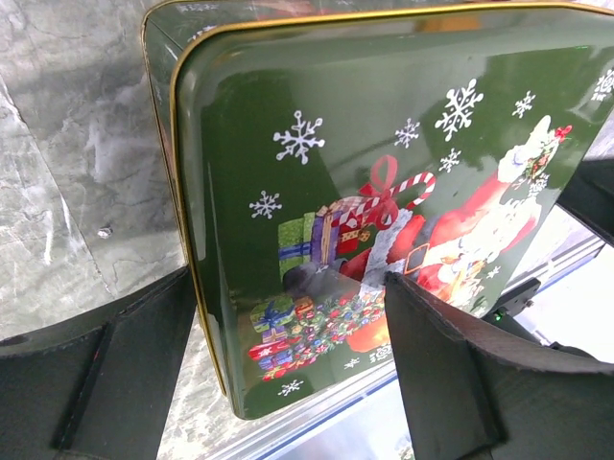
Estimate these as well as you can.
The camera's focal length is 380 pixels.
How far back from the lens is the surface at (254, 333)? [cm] Approximately 13.2 cm.
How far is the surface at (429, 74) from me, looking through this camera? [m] Close to 0.095 m.
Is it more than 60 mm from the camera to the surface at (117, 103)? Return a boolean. True
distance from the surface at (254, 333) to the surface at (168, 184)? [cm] 6.8 cm or so.
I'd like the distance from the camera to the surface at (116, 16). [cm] Its depth is about 10.8 cm.
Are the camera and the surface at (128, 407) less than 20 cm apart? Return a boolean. True
